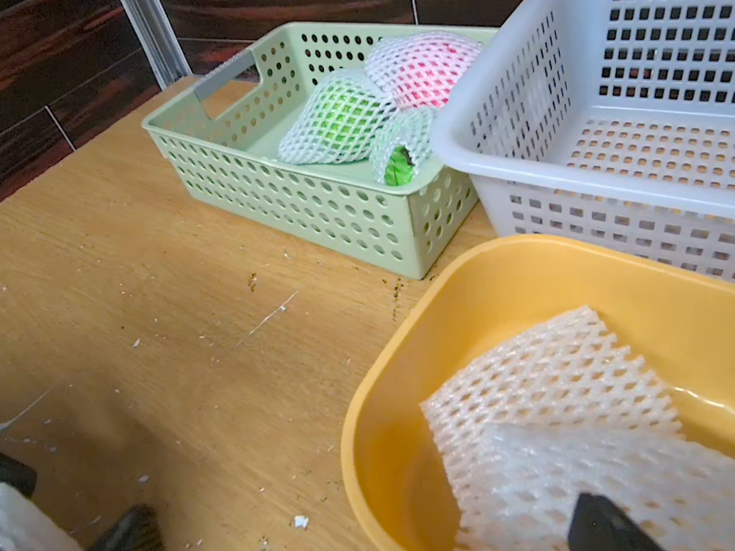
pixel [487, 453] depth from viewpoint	19 centimetres
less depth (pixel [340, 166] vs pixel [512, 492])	Pixel [512, 492]
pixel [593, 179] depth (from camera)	22 centimetres
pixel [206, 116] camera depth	47 centimetres
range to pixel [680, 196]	20 centimetres
